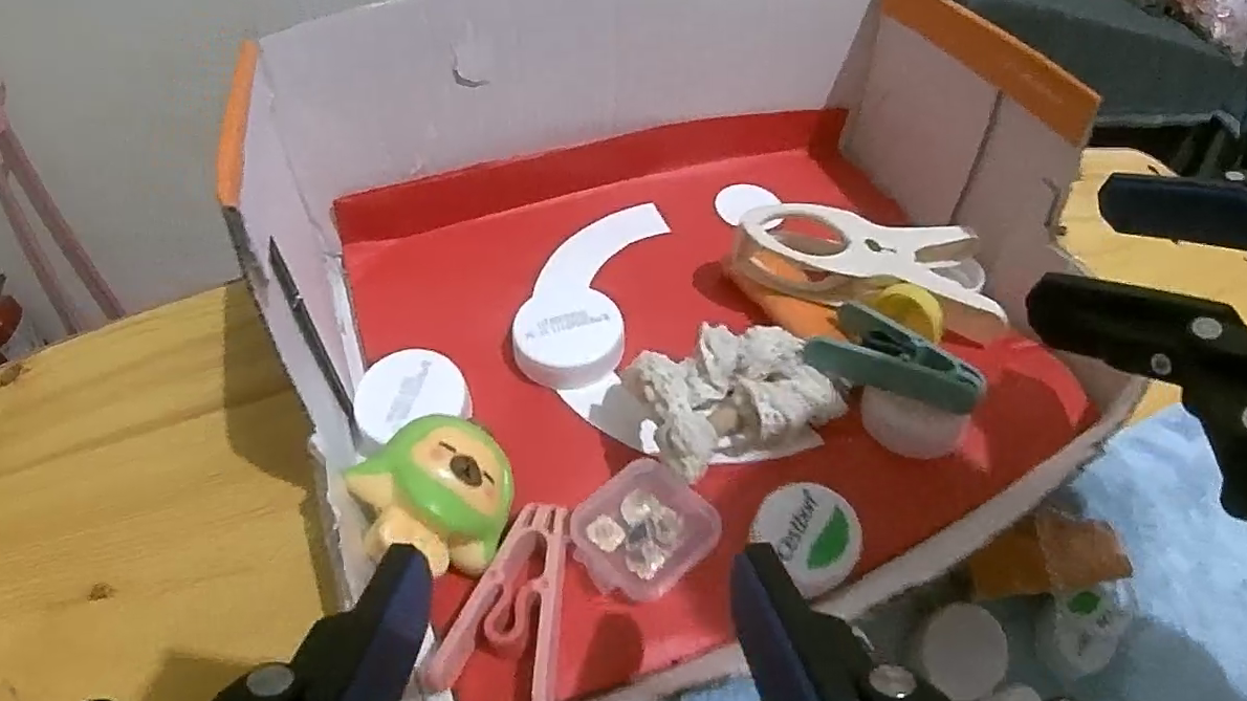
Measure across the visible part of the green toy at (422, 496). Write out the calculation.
Real size ≈ 4.3 cm
Edge pixels: (354, 496), (512, 496)
Size in the image = 512 − 354 = 158 px
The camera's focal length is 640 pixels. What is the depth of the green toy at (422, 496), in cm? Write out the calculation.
Distance from the camera = focal length × real size ÷ size in the image = 640 × 4.3 ÷ 158 = 17.4 cm
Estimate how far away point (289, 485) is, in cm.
20.7
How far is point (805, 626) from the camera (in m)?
0.088
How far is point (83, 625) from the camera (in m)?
0.171
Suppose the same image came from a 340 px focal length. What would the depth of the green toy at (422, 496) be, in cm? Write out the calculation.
Distance from the camera = focal length × real size ÷ size in the image = 340 × 4.3 ÷ 158 = 9.3 cm
